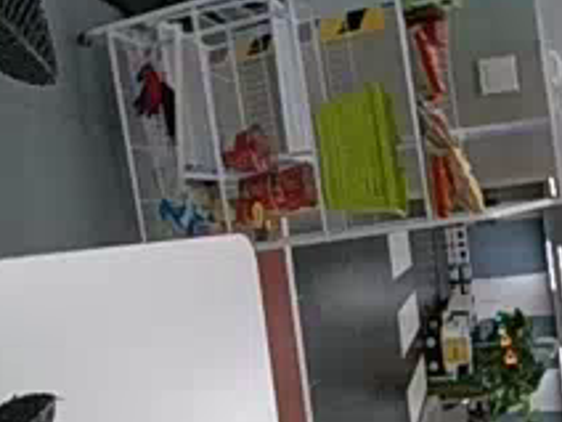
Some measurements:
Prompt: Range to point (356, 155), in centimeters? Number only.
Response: 153.2

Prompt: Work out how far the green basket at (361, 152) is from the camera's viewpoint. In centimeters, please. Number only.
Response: 152.8

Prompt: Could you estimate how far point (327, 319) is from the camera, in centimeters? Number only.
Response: 381.0

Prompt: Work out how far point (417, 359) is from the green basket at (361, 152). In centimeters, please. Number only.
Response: 663.5

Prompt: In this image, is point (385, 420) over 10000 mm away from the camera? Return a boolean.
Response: false

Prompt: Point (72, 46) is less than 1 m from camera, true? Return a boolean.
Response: false

